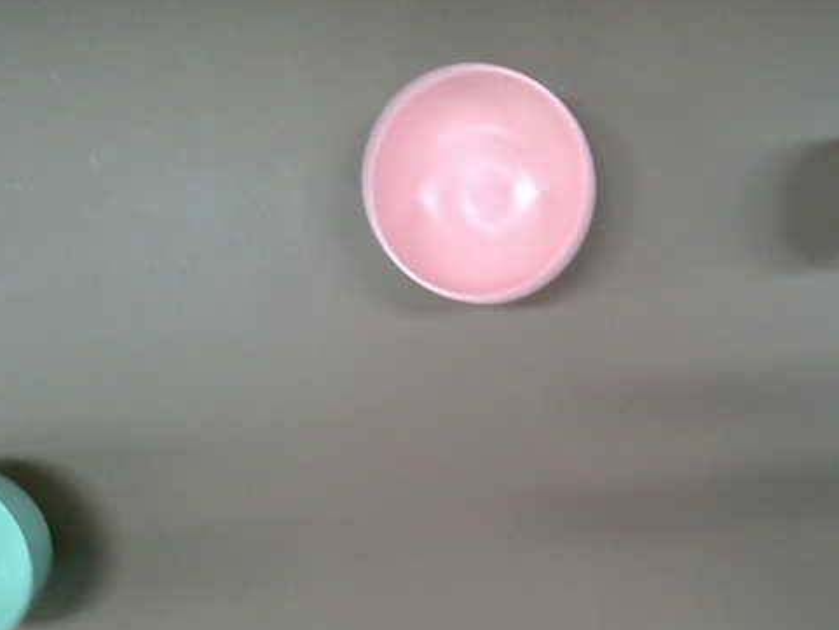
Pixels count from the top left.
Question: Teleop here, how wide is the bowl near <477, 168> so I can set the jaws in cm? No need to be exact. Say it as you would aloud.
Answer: Fourteen centimetres.

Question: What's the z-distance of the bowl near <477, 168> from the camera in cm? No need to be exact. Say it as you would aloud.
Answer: Forty-four centimetres.

